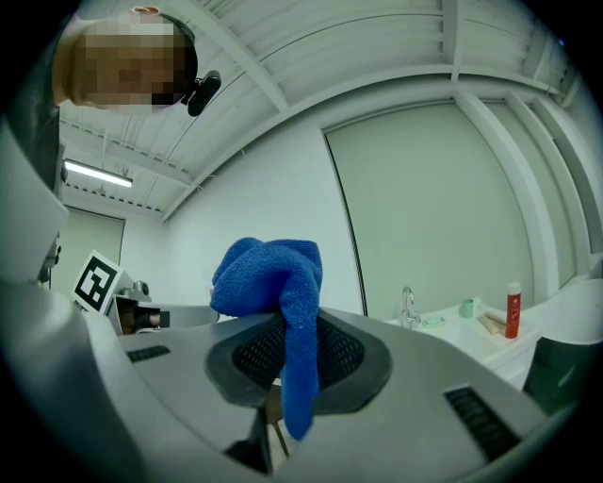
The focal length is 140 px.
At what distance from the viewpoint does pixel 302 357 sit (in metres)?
0.086

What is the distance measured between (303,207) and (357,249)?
52.7cm

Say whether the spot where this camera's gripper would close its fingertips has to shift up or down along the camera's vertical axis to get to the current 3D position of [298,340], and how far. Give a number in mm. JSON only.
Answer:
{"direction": "down", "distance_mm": 18}

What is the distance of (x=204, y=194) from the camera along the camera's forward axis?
2004 mm

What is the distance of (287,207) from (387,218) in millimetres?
793

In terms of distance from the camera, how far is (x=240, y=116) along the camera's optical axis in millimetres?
1276

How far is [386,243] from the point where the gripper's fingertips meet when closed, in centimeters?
100.4

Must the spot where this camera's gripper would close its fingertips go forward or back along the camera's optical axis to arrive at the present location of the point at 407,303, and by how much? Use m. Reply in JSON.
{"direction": "forward", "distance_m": 0.525}

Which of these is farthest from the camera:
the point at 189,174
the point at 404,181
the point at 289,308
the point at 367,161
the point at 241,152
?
the point at 189,174

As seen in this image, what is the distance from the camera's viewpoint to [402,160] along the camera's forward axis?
36.38 inches

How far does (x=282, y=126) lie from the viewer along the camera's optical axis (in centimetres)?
142.3

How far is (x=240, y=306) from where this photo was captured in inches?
3.42

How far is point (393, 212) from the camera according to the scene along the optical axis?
0.915 m

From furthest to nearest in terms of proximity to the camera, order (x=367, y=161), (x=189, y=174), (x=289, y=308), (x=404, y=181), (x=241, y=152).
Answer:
(x=189, y=174)
(x=241, y=152)
(x=367, y=161)
(x=404, y=181)
(x=289, y=308)

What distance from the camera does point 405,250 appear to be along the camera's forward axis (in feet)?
2.758

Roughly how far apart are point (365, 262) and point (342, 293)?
0.276m

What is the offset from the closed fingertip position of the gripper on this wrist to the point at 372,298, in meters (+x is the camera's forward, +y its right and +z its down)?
(0.777, 0.506, 0.370)

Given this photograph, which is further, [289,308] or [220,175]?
[220,175]

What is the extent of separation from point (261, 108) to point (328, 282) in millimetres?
1880

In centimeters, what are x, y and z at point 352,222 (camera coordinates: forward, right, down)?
(104.0, 39.5, -11.9)

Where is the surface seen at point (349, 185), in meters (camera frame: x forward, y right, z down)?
(1.104, 0.399, -0.435)

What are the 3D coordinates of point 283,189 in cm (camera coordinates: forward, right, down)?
(125.0, -16.2, -44.4)

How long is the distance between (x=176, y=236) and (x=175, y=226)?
291mm

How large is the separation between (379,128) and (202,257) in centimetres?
257.1

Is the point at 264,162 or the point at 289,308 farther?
the point at 264,162

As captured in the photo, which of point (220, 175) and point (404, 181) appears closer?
point (404, 181)

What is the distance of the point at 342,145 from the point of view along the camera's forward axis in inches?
46.84
